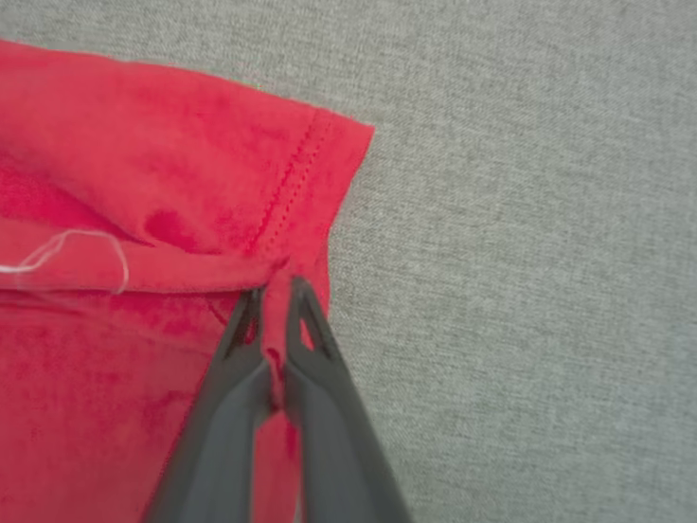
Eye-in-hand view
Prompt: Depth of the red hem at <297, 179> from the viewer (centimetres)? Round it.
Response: 13 cm

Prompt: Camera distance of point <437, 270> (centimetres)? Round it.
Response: 14 cm

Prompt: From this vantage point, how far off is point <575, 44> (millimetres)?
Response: 159 mm

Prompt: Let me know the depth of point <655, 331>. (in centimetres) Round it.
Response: 15 cm

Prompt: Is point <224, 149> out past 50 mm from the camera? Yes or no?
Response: yes

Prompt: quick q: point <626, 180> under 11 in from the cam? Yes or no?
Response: yes

